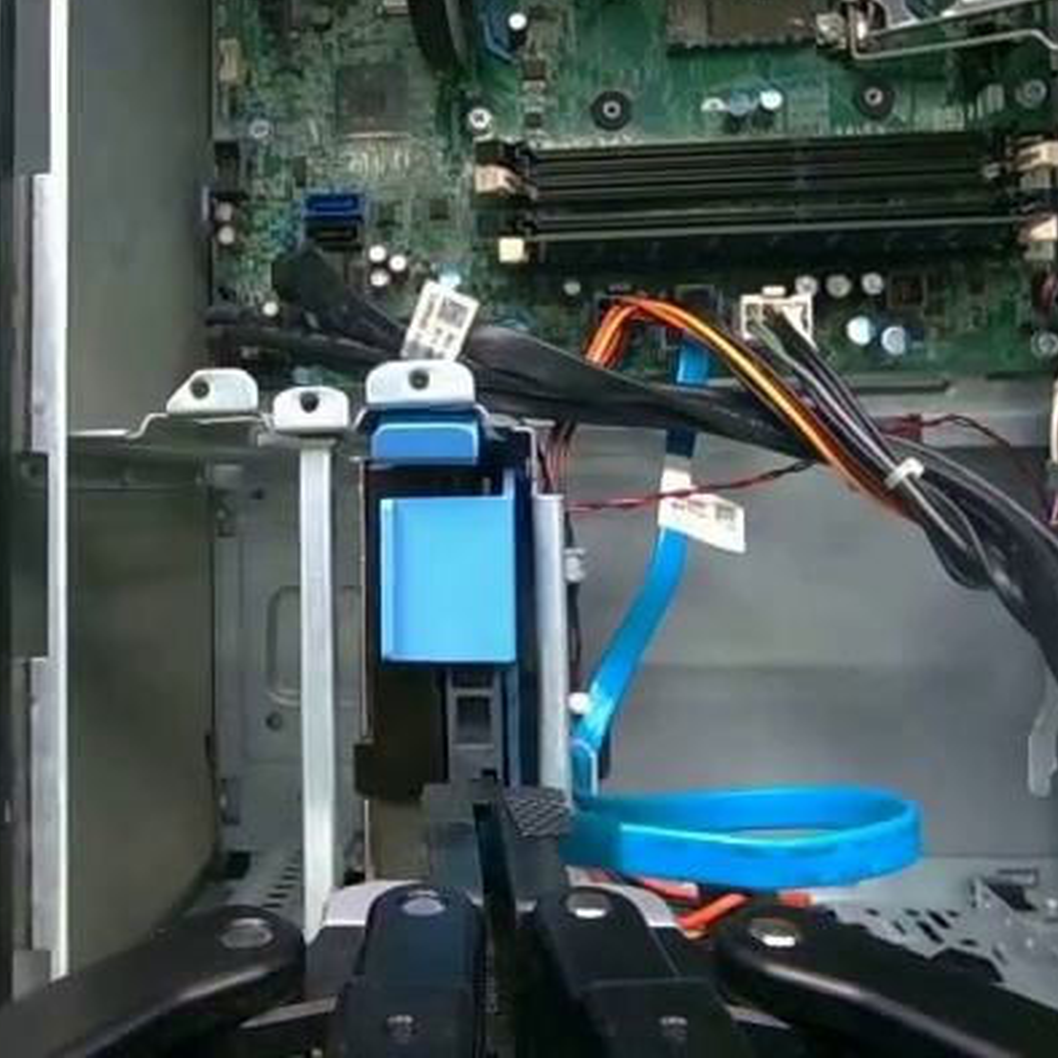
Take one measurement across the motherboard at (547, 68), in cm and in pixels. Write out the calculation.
Physical size: about 24.2 cm
Edge pixels: (215, 63), (1053, 78)
Size in the image = sqrt((1053 - 215)^2 + (78 - 63)^2) = 838 px
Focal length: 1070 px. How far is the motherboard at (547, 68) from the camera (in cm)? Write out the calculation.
Depth = focal length * physical size / size in the image = 1070 * 24.2 / 838 = 30.9 cm
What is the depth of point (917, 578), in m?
0.31
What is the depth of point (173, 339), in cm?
27.2
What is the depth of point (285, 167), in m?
0.32
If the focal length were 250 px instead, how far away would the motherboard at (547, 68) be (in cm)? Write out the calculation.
Depth = focal length * physical size / size in the image = 250 * 24.2 / 838 = 7.2 cm
